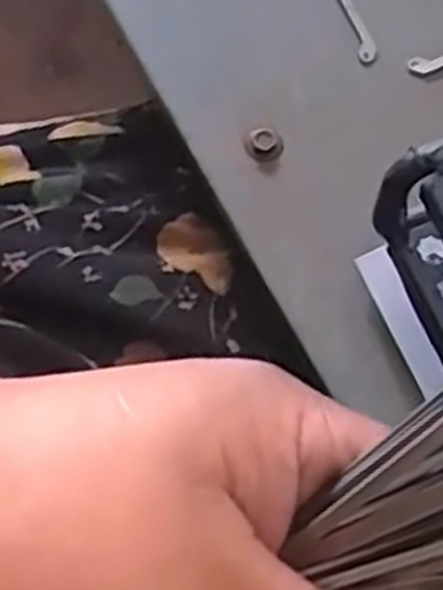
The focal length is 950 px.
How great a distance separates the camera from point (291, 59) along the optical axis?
349 millimetres

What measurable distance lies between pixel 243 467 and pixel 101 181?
0.204 metres

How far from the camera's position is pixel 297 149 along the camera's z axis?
335 millimetres

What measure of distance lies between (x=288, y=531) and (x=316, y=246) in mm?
141

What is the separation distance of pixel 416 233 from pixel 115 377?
11.2cm

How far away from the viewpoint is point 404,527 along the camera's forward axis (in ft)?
0.608

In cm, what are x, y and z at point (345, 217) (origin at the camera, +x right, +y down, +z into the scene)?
(4.2, -2.7, 32.0)

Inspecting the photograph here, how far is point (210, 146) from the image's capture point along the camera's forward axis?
337 mm

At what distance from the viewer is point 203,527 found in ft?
0.566

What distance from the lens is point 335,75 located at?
0.347 meters

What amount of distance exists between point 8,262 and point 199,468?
0.165 m

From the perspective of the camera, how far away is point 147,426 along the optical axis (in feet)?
0.592

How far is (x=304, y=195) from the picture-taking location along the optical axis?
12.93 inches

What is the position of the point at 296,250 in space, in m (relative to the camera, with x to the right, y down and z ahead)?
(0.025, -0.015, 0.318)

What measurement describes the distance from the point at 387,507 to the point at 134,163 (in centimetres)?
22.7

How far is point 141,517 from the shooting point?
0.170 metres

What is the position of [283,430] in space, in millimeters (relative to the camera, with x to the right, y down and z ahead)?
(12, 26, 187)
